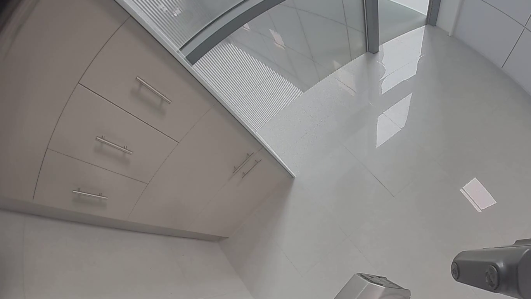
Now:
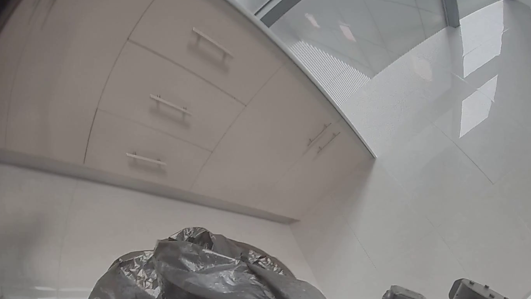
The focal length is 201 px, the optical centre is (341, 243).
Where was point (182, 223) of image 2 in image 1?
[123, 252]
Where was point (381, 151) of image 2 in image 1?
[299, 171]
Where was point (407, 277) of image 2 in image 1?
[328, 279]
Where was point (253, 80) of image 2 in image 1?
[185, 121]
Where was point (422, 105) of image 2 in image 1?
[336, 128]
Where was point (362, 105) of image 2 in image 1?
[283, 127]
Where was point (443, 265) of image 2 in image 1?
[356, 266]
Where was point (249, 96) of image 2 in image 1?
[182, 135]
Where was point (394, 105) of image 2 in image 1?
[311, 128]
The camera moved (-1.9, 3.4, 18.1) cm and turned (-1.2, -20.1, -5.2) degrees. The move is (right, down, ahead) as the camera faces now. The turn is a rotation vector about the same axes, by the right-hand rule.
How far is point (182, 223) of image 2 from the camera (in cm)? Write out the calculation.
Same point in image 1: (123, 252)
Lens distortion: too large to triangulate
Depth ≈ 74.1 cm
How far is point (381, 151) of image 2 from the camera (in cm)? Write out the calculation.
Same point in image 1: (299, 171)
Lens distortion: too large to triangulate
Depth ≈ 117.8 cm
